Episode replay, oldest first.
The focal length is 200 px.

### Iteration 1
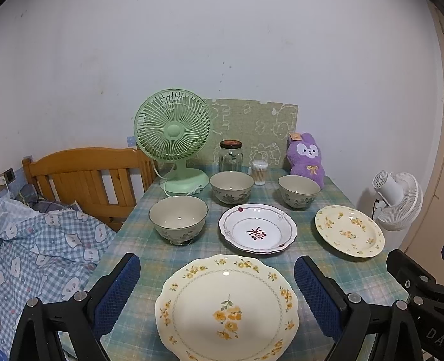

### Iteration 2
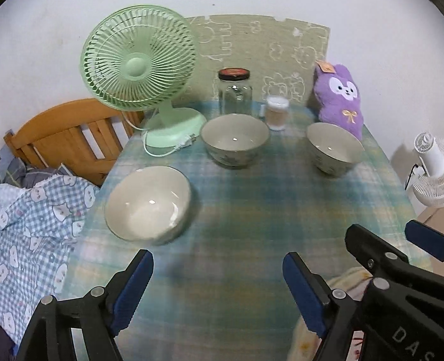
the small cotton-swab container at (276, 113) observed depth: 0.43 m
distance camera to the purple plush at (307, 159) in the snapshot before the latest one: 0.64 m
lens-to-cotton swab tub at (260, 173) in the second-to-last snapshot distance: 0.65 m
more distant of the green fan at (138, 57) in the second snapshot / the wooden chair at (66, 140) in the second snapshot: The wooden chair
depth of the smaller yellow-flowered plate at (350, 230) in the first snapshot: 0.43 m
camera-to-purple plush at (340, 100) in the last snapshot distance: 0.39 m
